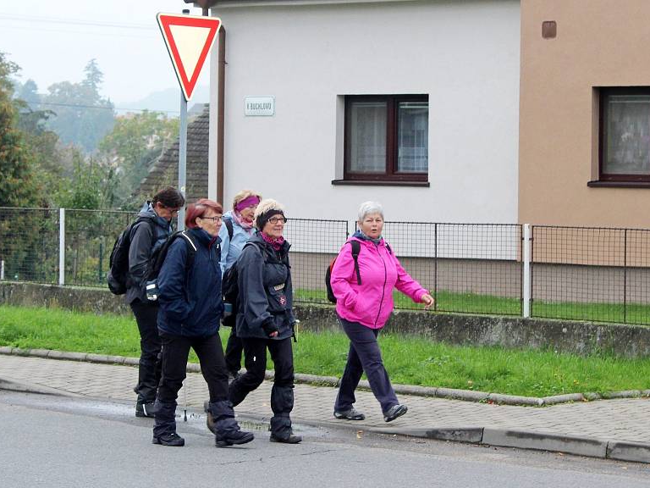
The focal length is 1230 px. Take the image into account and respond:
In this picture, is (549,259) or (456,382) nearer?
(456,382)

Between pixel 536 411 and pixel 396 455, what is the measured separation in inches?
76.4

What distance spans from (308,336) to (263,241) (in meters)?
4.91

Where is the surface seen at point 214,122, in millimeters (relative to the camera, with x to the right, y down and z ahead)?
(-1669, -1835, 18538)

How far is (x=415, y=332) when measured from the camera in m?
14.1

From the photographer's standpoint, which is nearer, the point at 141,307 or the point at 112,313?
the point at 141,307

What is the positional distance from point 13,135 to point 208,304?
124 feet

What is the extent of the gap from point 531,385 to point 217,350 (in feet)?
11.3

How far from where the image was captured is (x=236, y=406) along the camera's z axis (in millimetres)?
10347

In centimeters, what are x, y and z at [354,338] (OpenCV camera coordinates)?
(23, 75, 976)

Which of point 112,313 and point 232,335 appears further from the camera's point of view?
point 112,313

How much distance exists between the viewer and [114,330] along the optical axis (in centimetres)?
1454

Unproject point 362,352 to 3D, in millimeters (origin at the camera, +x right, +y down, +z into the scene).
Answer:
(298, 855, 9718)

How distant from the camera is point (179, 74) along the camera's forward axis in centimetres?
999

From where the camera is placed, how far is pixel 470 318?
13.9 meters

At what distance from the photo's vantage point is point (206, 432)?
31.7ft

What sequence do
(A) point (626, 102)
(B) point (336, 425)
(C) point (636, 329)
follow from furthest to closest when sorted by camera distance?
1. (A) point (626, 102)
2. (C) point (636, 329)
3. (B) point (336, 425)

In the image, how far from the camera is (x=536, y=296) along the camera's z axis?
14.0 m

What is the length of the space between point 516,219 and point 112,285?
741 centimetres

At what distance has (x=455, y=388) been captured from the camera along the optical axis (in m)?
11.2

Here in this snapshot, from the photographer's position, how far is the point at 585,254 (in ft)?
49.2

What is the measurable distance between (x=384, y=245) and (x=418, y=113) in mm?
8042

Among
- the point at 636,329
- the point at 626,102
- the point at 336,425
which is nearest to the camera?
the point at 336,425
